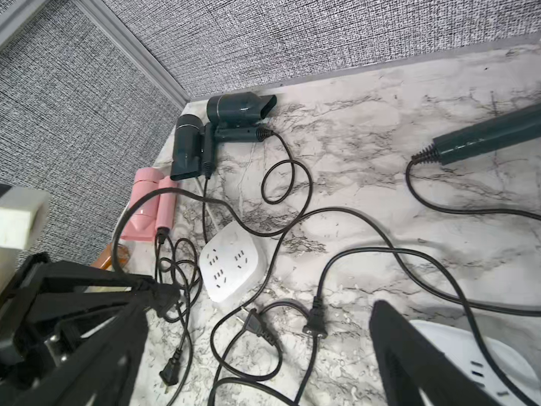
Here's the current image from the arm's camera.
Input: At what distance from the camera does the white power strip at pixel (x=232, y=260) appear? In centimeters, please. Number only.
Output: 39.2
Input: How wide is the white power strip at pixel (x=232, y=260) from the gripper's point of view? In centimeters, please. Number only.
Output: 10.3
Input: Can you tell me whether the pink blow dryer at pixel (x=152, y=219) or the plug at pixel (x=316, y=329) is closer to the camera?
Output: plug
